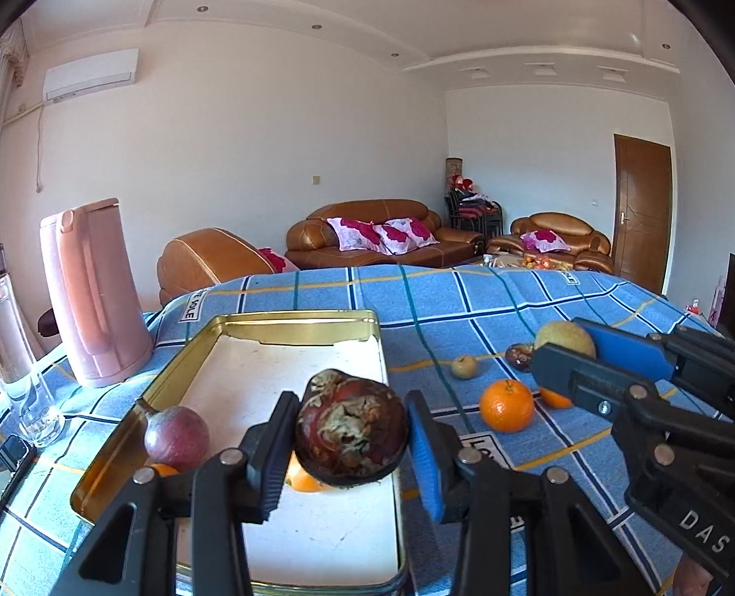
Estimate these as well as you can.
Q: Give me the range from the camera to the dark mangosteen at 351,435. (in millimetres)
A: Depth: 88 mm.
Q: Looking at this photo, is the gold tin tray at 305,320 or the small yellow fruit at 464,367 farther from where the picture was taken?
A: The gold tin tray is the more distant one.
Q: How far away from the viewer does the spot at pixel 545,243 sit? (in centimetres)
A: Estimated at 288.9 cm.
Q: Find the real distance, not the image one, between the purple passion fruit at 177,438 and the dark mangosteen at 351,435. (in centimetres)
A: About 14.3 cm apart.
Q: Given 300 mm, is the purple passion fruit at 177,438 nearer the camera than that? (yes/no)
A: Yes
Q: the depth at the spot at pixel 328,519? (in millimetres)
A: Around 144 mm.
